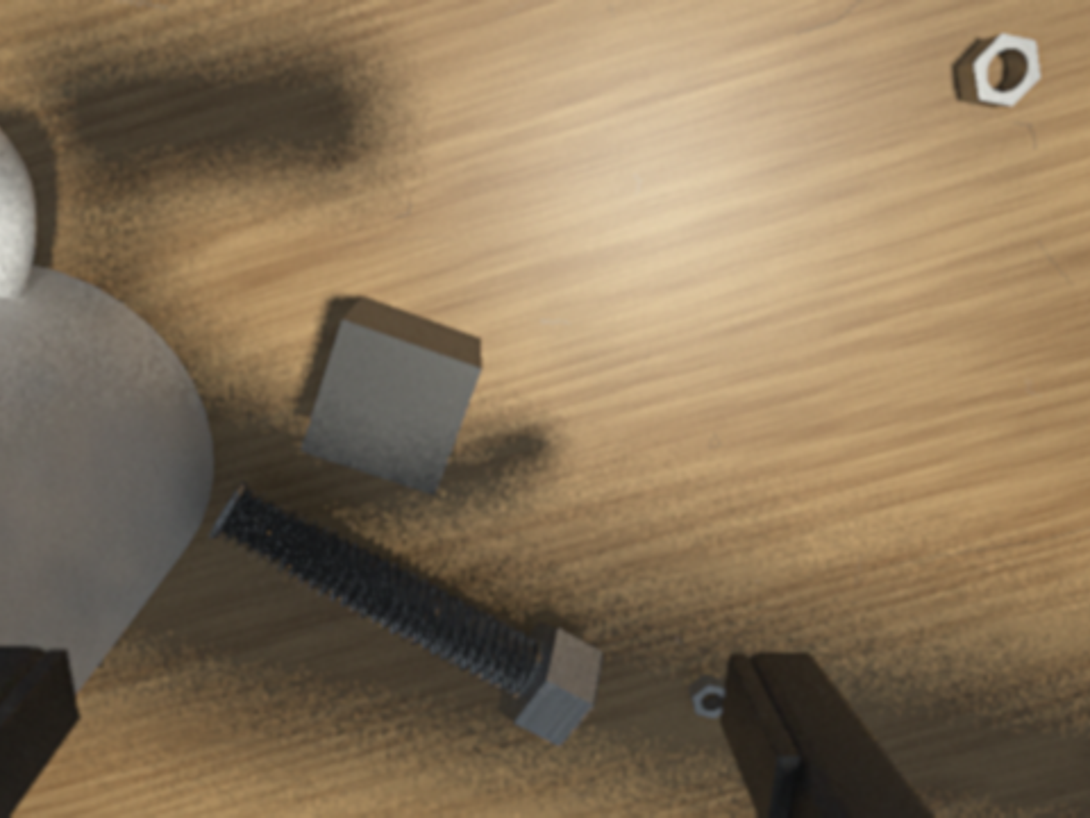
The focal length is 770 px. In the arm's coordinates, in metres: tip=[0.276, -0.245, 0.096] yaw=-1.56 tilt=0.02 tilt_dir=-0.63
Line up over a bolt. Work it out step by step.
Bolt: pixel (443, 623)
Going straight down, the gripper lands at: (430, 477)
Offset right in the image: about 0.003 m
Offset up in the image: about -0.044 m
Image right, in the arm's axes = (cos(yaw), sin(yaw)) = (cos(-1.56), sin(-1.56)) = (0.011, -1.000)
Image up, in the arm's axes = (-sin(yaw), cos(yaw)) = (1.000, 0.011)
Move = offset right * image right + offset up * image up = 0.003 * (0.011, -1.000) + (-0.044) * (1.000, 0.011) = (-0.044, -0.003) m
Target = tip + move = (0.276, -0.245) + (-0.044, -0.003) = (0.232, -0.248) m
Distance to move = sqrt((-0.044)^2 + (-0.003)^2) = 0.044 m
Lined up before the move (within 0.02 m)? 0.044 >= 0.02, so no
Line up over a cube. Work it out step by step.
Cube: pixel (393, 394)
Going straight down, the gripper lands at: (430, 477)
Offset right in the image: about -0.008 m
Offset up in the image: about 0.018 m
Image right, in the arm's axes = (cos(yaw), sin(yaw)) = (cos(-1.56), sin(-1.56)) = (0.011, -1.000)
Image up, in the arm's axes = (-sin(yaw), cos(yaw)) = (1.000, 0.011)
Move = offset right * image right + offset up * image up = -0.008 * (0.011, -1.000) + 0.018 * (1.000, 0.011) = (0.018, 0.008) m
Target = tip + move = (0.276, -0.245) + (0.018, 0.008) = (0.294, -0.237) m
Distance to move = sqrt(0.018^2 + 0.008^2) = 0.01970 m
Lined up before the move (within 0.02 m)? 0.01970 < 0.02, so yes
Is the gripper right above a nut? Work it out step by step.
Nut: pixel (702, 689)
Going straight down, the gripper lands at: (430, 477)
Offset right in the image: about 0.072 m
Offset up in the image: about -0.072 m
Image right, in the arm's axes = (cos(yaw), sin(yaw)) = (cos(-1.56), sin(-1.56)) = (0.011, -1.000)
Image up, in the arm's axes = (-sin(yaw), cos(yaw)) = (1.000, 0.011)
Move = offset right * image right + offset up * image up = 0.072 * (0.011, -1.000) + (-0.072) * (1.000, 0.011) = (-0.071, -0.073) m
Target = tip + move = (0.276, -0.245) + (-0.071, -0.073) = (0.205, -0.318) m
Distance to move = sqrt((-0.071)^2 + (-0.073)^2) = 0.102 m
Lined up (within 0.02 m)? 0.102 >= 0.02, so no
